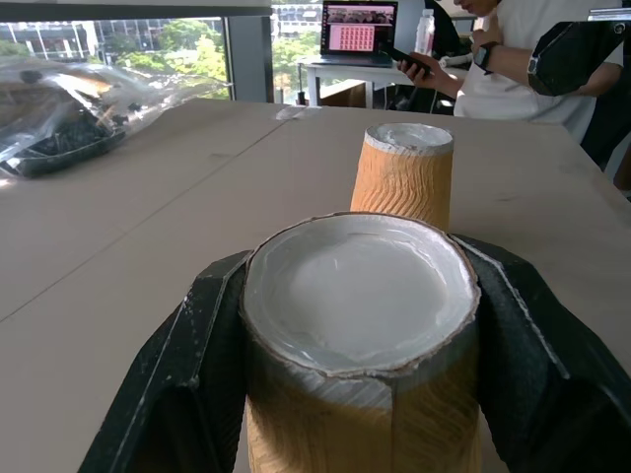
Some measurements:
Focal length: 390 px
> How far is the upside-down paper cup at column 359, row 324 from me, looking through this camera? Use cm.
Approximately 7.2 cm.
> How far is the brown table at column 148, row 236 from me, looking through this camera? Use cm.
Approximately 28.2 cm.
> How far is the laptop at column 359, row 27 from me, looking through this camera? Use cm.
Approximately 141.5 cm.
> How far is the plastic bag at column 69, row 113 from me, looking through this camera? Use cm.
Approximately 41.0 cm.
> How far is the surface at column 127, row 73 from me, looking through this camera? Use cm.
Approximately 55.3 cm.
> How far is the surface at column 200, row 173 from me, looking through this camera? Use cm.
Approximately 39.0 cm.
